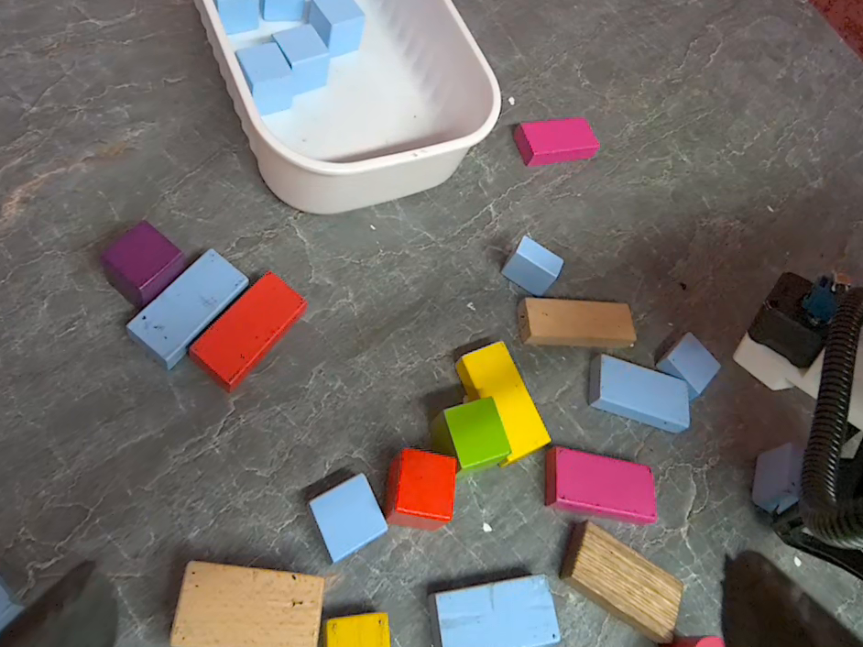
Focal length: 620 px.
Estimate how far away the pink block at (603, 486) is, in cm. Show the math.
Real size ≈ 6.4 cm
Edges: (546, 476), (654, 496)
Size in pixels = √((654 - 546)² + (496 - 476)²) = 110 px
Depth = focal length × real size / size in pixels = 620 × 6.4 / 110 = 36.1 cm
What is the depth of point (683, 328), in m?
0.432
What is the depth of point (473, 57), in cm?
41.9
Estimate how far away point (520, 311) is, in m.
0.398
